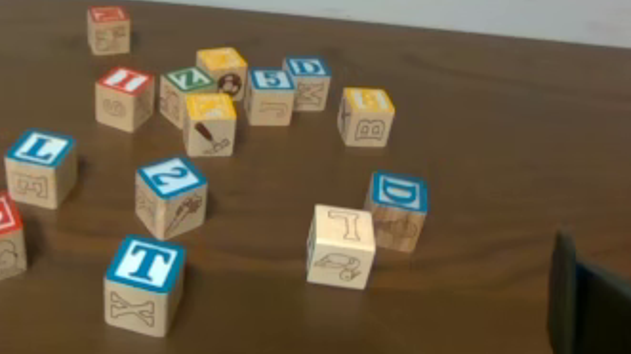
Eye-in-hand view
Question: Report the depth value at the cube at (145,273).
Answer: 27.9 cm

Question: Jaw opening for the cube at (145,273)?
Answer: 3.4 cm

